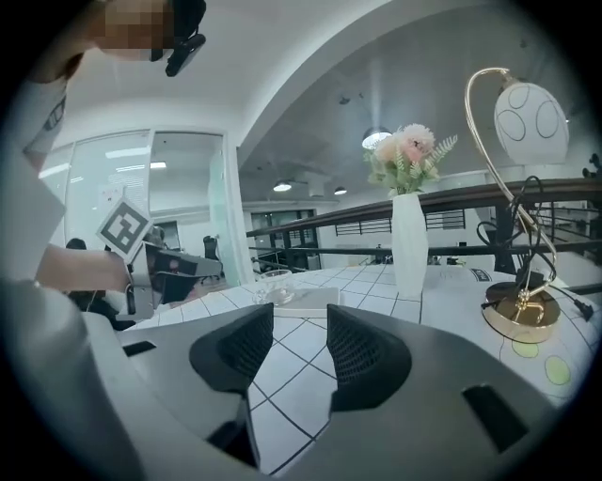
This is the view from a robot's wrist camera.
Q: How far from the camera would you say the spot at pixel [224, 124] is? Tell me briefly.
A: About 146 cm.
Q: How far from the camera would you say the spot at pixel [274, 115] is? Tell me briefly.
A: About 116 cm.
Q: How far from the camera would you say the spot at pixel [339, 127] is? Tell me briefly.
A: About 265 cm.
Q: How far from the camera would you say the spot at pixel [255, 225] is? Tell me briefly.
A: About 494 cm.
